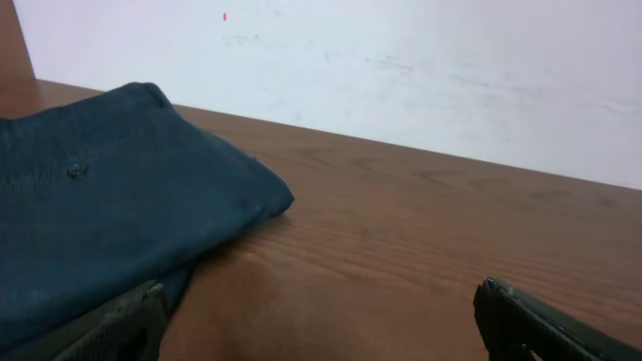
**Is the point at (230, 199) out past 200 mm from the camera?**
yes

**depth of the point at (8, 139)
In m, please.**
about 0.303 m

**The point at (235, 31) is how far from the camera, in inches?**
about 20.9 in

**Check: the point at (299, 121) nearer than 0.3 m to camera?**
no

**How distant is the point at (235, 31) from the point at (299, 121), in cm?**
about 18.3 cm

